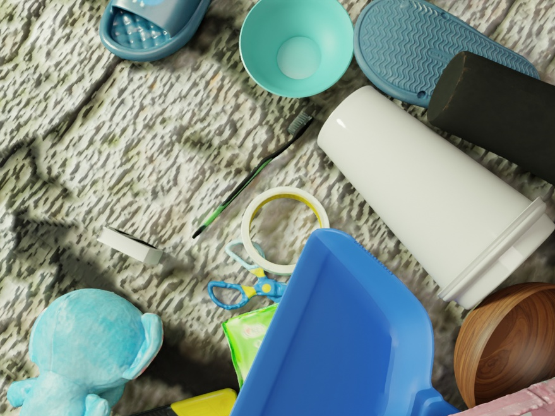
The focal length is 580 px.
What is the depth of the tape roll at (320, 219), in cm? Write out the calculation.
Edge pixels: (309, 193), (253, 262)
True span ~ 9.5 cm
Span in pixels = sqrt((309 - 253)**2 + (262 - 193)**2) = 89 px
Distance = focal length * true span / span in pixels = 580 * 9.5 / 89 = 61.9 cm
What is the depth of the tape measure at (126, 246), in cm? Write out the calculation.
Edge pixels: (101, 232), (160, 259)
True span ~ 6.9 cm
Span in pixels = sqrt((160 - 101)**2 + (259 - 232)**2) = 65 px
Distance = focal length * true span / span in pixels = 580 * 6.9 / 65 = 61.6 cm
